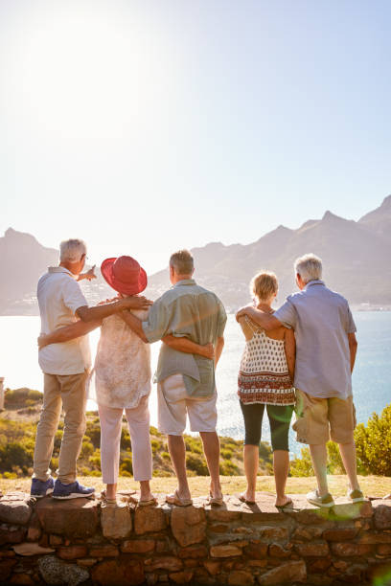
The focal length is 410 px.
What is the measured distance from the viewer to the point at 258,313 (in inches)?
145

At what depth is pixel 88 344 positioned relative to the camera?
3.77 m

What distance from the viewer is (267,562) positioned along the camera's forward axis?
137 inches

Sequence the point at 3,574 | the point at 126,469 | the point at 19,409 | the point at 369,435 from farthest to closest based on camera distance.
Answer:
the point at 19,409, the point at 126,469, the point at 369,435, the point at 3,574

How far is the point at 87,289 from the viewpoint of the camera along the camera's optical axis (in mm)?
5105

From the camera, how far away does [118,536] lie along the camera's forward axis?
11.2ft

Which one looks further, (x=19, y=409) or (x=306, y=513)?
(x=19, y=409)

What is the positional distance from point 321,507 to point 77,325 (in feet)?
8.66

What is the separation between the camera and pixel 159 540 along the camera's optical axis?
11.3 feet

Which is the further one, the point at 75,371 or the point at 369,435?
the point at 369,435

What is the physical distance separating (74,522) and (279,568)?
1.77 meters

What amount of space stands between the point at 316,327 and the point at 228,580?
7.40 feet

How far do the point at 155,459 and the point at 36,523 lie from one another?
15.5m

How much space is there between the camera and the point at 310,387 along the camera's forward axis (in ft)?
11.6

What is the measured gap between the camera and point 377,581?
3.50m

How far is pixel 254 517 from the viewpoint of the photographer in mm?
3506

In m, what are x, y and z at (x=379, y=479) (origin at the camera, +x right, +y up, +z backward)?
(3.17, -3.21, -7.05)

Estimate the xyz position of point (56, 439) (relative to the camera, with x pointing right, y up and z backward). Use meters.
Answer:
(-6.38, -6.73, -18.75)

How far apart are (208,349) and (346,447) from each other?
4.93 ft

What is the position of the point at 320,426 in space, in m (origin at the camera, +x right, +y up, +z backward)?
(1.09, -1.17, -3.57)

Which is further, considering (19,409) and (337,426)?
(19,409)

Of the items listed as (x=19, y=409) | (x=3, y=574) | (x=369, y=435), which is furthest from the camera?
(x=19, y=409)

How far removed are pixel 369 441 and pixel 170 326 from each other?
7074 mm
